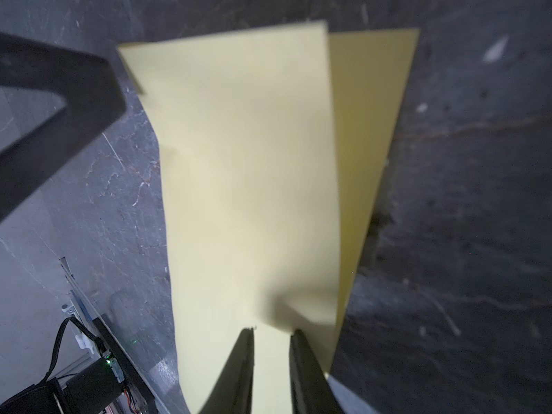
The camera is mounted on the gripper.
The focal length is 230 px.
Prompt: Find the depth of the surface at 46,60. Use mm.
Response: 60 millimeters

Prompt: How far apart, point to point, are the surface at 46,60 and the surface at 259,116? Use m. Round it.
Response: 0.06 meters

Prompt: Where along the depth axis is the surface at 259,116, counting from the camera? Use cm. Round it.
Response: 7 centimeters

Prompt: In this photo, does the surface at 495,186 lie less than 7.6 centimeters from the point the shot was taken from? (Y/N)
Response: Y

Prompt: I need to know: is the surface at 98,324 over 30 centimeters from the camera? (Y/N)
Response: Y

